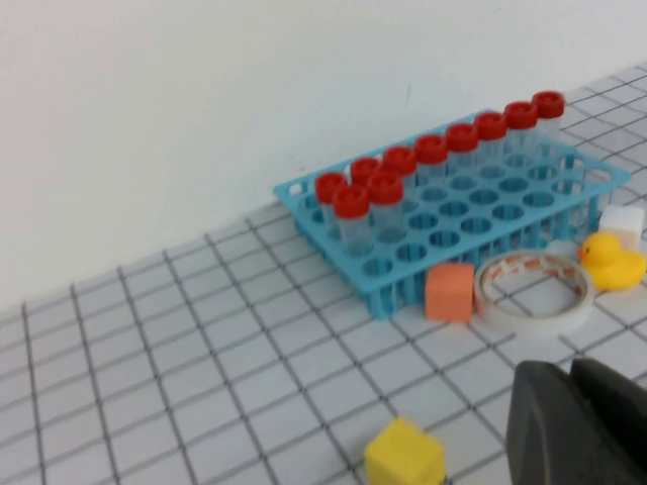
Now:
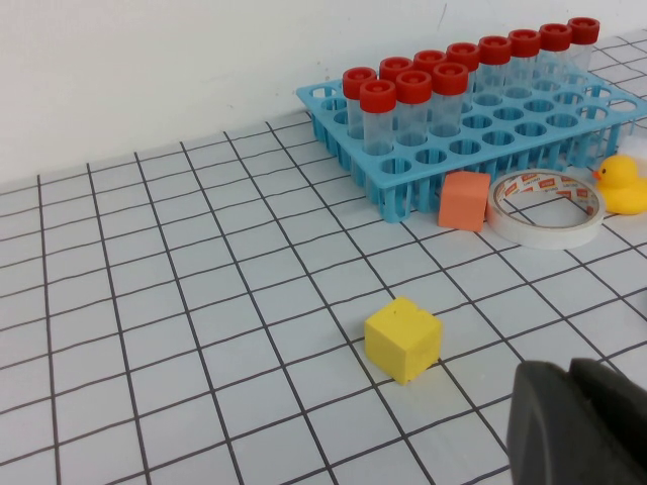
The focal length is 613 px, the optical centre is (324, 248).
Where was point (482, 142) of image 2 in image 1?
[461, 232]
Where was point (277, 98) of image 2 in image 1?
[256, 195]
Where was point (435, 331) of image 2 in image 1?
[436, 456]
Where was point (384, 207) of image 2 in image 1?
[372, 305]
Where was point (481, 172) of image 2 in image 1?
[464, 261]
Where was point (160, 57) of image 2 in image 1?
[135, 174]
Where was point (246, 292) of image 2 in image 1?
[240, 417]
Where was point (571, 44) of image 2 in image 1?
[538, 120]
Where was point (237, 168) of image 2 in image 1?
[221, 275]
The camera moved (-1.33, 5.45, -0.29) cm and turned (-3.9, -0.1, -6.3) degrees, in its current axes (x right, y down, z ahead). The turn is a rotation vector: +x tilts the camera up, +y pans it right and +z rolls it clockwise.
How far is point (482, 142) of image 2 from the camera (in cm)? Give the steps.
Match in image 1: (461, 232)
Lens distortion: small
With the camera's turn undone = (461, 232) rotated by (3.9, 0.1, 6.3) degrees = (466, 205)
Disparity in y = 205 − 142 = 63 px
Pixels from centre = 205 − 248 = -43 px
Depth = (focal length × move down − pixels from centre × move ahead) / disparity = (613 × 5.45 − (-43) × (-0.29)) / 63 = (3340.85 − 12.47) / 63 = 3328.38 / 63 = 52.8 cm
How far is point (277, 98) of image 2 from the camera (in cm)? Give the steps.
Match in image 1: (256, 195)
Lens distortion: small
With the camera's turn undone = (256, 195) rotated by (3.9, 0.1, 6.3) degrees = (265, 146)
Disparity in y = 146 − 98 = 48 px
Pixels from centre = 146 − 248 = -102 px
Depth = (focal length × move down − pixels from centre × move ahead) / disparity = (613 × 5.45 − (-102) × (-0.29)) / 48 = (3340.85 − 29.58) / 48 = 3311.27 / 48 = 69.0 cm
